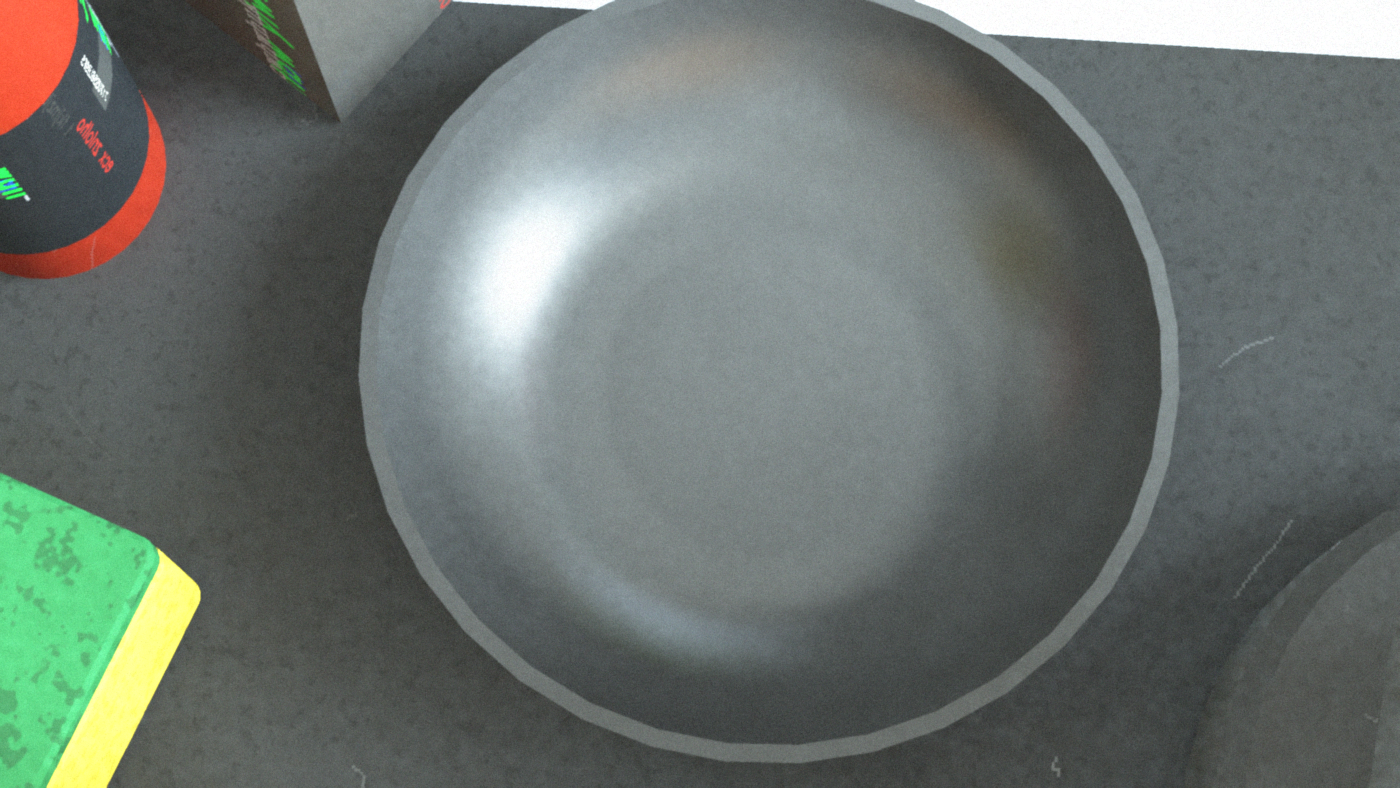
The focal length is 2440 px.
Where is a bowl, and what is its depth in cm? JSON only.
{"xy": [769, 371], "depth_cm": 44.5}
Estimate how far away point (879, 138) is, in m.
0.449
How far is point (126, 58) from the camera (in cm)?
46.4
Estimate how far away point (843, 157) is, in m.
0.452
